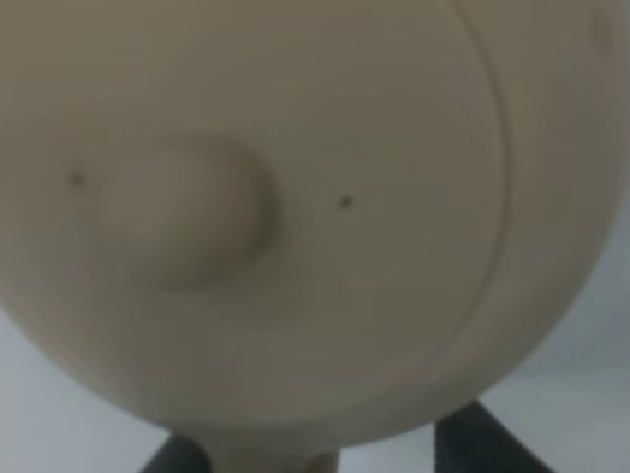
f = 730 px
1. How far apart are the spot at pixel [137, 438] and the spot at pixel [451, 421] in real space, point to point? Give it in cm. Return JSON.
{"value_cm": 10}
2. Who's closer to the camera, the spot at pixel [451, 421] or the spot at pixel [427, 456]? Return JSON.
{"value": "spot at pixel [451, 421]"}
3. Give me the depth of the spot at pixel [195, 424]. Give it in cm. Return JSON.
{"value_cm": 9}
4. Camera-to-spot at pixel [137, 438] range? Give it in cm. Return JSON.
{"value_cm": 18}
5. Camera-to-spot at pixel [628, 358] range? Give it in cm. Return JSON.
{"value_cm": 16}
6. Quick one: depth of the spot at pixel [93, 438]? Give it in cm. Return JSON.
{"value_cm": 18}
